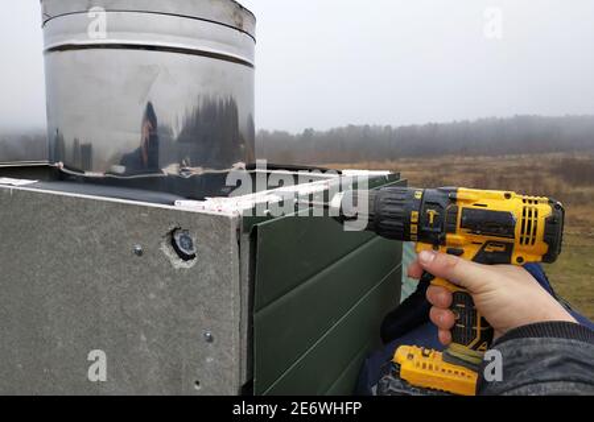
### What's the depth to the yellow cordless drill at pixel [466, 240]?
57.0 cm

